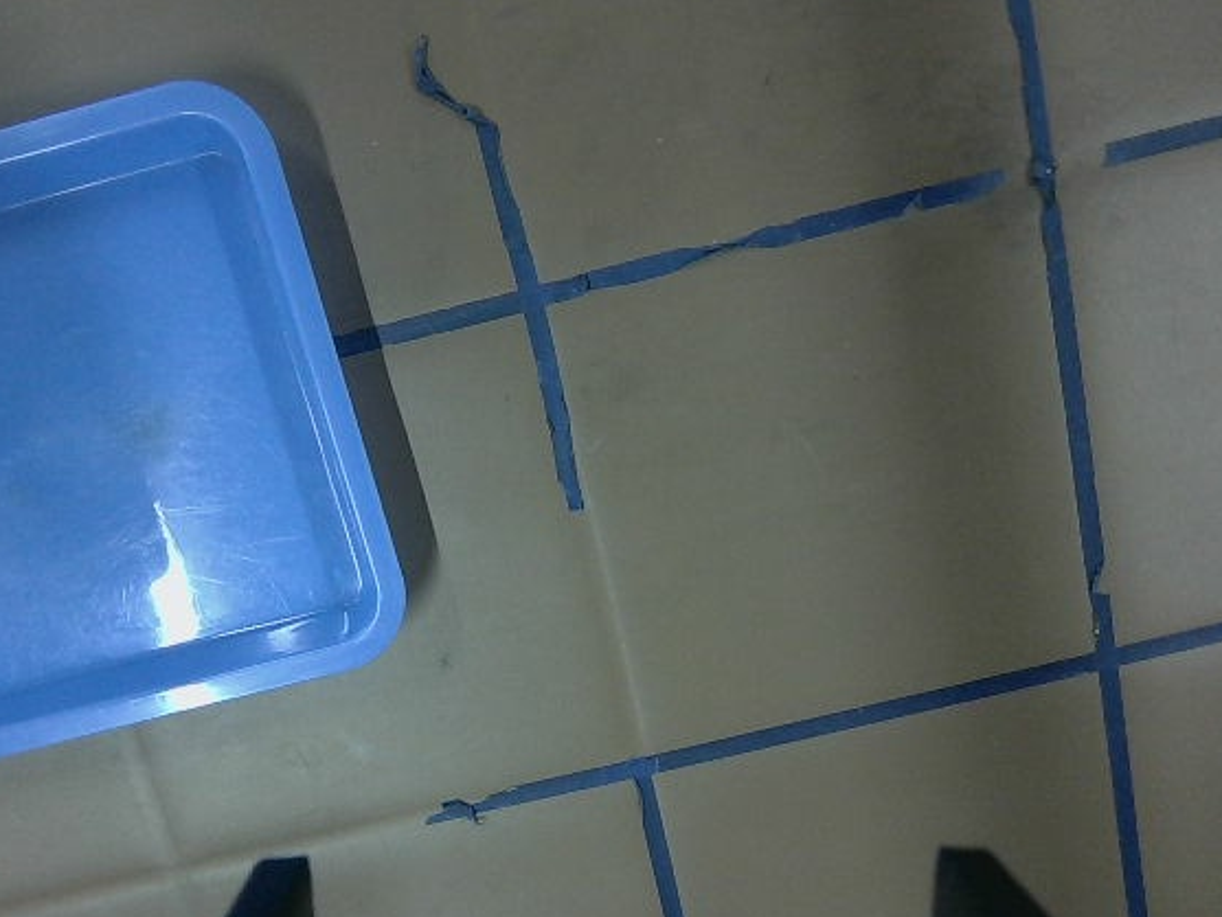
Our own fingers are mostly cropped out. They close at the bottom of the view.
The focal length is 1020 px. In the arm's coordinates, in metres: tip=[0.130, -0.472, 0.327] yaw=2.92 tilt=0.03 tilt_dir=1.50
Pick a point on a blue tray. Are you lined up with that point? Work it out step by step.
Blue tray: pixel (110, 518)
Going straight down, the gripper lands at: (565, 526)
Gap right in the image ≈ -0.217 m
Gap up in the image ≈ 0.008 m
Image right, in the arm's axes = (cos(yaw), sin(yaw)) = (cos(2.92), sin(2.92)) = (-0.976, 0.220)
Image up, in the arm's axes = (-sin(yaw), cos(yaw)) = (-0.220, -0.976)
Move = gap right · image right + gap up · image up = -0.217 · (-0.976, 0.220) + 0.008 · (-0.220, -0.976) = (0.210, -0.056) m
Goal = tip + move = (0.130, -0.472) + (0.210, -0.056) = (0.340, -0.528) m
Distance to move = √(0.210² + (-0.056)²) = 0.217 m
Lined up (within 0.02 m)? 0.217 ≥ 0.02, so no
